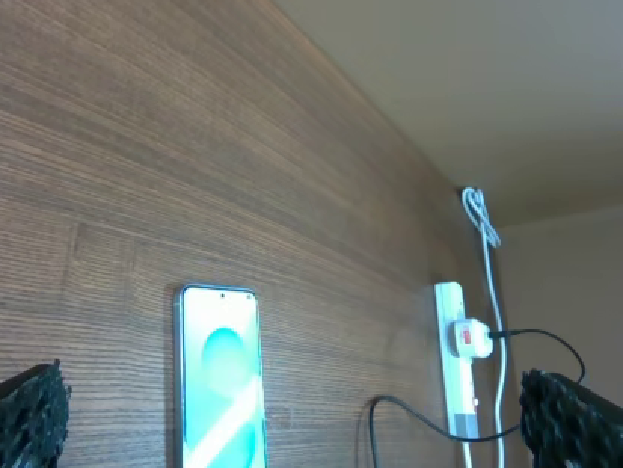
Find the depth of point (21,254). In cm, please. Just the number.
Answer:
22.6
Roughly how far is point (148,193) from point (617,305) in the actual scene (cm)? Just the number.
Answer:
92.9
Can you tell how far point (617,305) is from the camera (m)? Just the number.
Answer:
0.919
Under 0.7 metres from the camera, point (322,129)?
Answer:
Yes.
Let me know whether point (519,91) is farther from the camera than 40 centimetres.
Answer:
Yes.
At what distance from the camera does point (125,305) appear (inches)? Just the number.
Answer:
10.5
